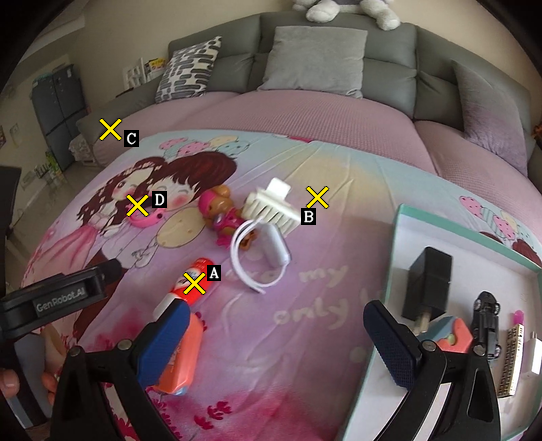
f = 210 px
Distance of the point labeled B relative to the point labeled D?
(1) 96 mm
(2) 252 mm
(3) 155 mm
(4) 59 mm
2
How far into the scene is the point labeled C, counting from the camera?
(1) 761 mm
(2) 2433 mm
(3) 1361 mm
1
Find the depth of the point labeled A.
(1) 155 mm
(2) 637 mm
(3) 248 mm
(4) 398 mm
1
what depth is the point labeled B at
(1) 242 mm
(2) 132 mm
1
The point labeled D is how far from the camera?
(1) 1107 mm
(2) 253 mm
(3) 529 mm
2
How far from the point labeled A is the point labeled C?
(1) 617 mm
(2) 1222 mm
2
